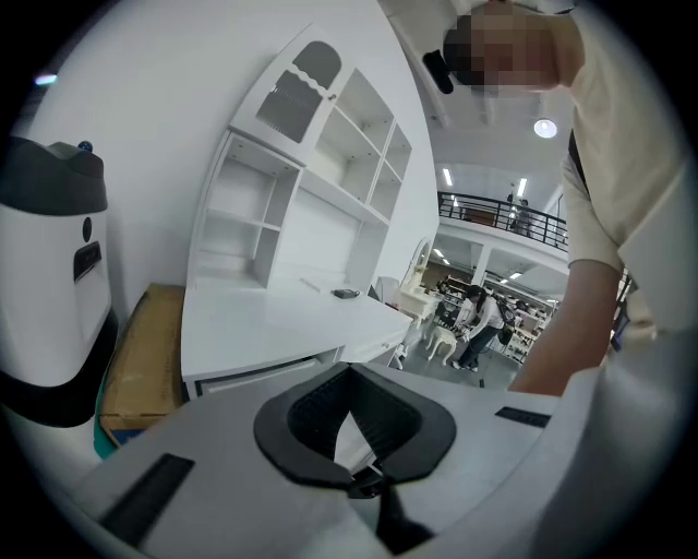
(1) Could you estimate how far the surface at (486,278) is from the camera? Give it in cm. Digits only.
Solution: 385.3
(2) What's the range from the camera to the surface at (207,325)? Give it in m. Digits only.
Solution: 0.303
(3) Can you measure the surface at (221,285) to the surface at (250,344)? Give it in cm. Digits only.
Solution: 33.0
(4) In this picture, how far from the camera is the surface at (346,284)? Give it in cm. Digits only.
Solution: 122.8
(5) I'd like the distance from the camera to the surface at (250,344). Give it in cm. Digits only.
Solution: 31.5
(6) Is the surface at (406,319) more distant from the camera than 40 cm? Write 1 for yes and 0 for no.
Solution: 1
